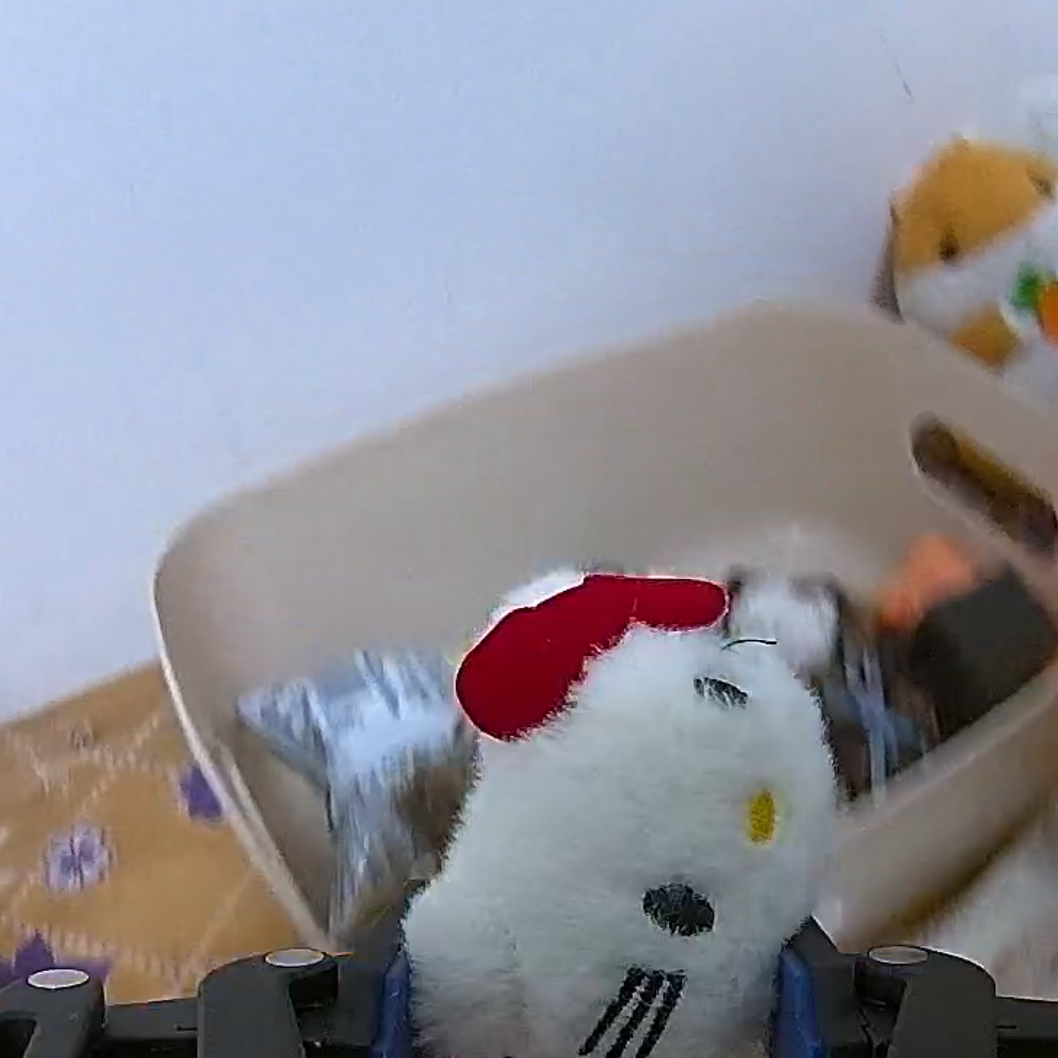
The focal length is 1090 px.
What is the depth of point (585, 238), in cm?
43.3
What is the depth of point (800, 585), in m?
0.374
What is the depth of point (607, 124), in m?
0.401
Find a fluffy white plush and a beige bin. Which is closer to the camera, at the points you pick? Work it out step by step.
Fluffy white plush: at (645, 835), depth: about 12.1 cm
Beige bin: at (758, 434), depth: about 44.8 cm
Compare the depths: 12.1 < 44.8
Closer: fluffy white plush
